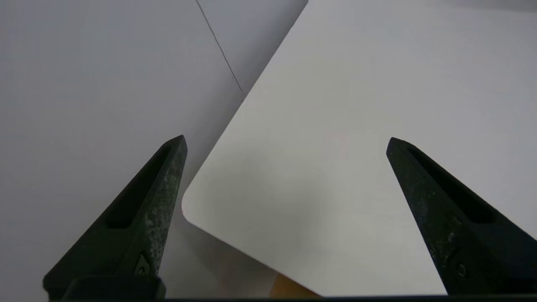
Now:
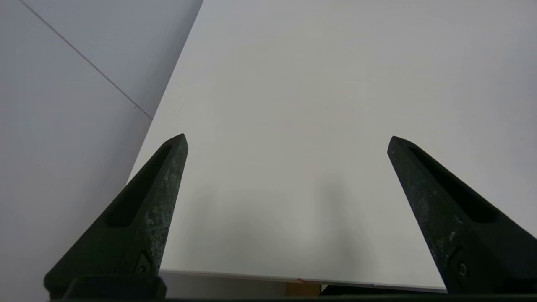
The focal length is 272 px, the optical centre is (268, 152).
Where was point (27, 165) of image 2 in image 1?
[143, 112]
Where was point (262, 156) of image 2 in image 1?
[340, 180]
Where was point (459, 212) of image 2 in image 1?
on the gripper
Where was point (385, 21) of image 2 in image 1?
[513, 89]
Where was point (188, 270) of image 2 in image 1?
[251, 251]
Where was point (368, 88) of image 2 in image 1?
[463, 157]
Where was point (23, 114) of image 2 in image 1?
[151, 68]
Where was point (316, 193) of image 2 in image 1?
[379, 237]
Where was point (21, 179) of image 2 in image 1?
[136, 123]
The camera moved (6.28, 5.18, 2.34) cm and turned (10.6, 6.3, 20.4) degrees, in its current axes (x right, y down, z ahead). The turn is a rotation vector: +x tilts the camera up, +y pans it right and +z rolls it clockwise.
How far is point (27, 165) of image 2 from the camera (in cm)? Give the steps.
Same point in image 1: (143, 112)
Lens distortion: small
Without the rotation = (143, 112) rotated by (-10.6, -6.3, -20.4) degrees = (107, 215)
Parallax in x = 107 - 27 = 80 px
Pixels from centre = 107 - 268 = -161 px
Depth = (focal length * move right - pixels from centre * move ahead) / parallax = (272 * 6.28 - (-161) * 2.34) / 80 = (1708.16 - (-376.74)) / 80 = 2084.9 / 80 = 26.1 cm
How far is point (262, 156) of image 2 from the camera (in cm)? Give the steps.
Same point in image 1: (340, 180)
Lens distortion: small
Without the rotation = (340, 180) rotated by (-10.6, -6.3, -20.4) degrees = (325, 208)
Parallax in x = 325 - 262 = 63 px
Pixels from centre = 325 - 268 = 57 px
Depth = (focal length * move right - pixels from centre * move ahead) / parallax = (272 * 6.28 - 57 * 2.34) / 63 = (1708.16 - 133.38) / 63 = 1574.78 / 63 = 25.0 cm
